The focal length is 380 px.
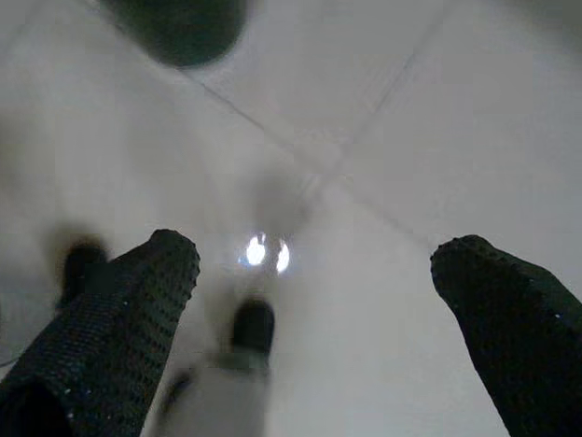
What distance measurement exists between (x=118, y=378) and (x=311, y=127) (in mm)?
584

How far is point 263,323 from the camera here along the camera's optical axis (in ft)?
1.925

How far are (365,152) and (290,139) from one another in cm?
12.5

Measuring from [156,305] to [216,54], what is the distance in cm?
61.2

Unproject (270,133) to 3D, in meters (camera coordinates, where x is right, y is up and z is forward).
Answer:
(-0.033, 0.138, 0.619)

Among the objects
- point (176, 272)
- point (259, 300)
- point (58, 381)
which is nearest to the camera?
point (58, 381)

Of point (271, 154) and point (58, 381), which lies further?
point (271, 154)

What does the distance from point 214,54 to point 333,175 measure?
0.275 m

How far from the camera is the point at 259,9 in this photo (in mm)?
617

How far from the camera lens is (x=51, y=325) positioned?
0.209 feet

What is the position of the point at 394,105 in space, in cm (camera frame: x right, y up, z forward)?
(17.3, 19.0, 62.9)

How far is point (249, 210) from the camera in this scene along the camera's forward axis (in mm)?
617

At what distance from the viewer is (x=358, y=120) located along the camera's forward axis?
62.3 cm

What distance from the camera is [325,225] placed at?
619mm

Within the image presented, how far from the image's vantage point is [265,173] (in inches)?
24.36

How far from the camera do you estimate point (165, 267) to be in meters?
0.084

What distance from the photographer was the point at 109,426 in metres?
0.063

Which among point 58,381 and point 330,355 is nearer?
point 58,381

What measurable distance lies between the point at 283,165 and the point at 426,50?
1.057 ft

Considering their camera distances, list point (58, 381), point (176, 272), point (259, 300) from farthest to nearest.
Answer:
point (259, 300), point (176, 272), point (58, 381)

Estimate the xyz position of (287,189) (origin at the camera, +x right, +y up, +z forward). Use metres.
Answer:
(-0.005, 0.048, 0.619)

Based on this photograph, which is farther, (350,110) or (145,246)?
(350,110)

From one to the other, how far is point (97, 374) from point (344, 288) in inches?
22.53
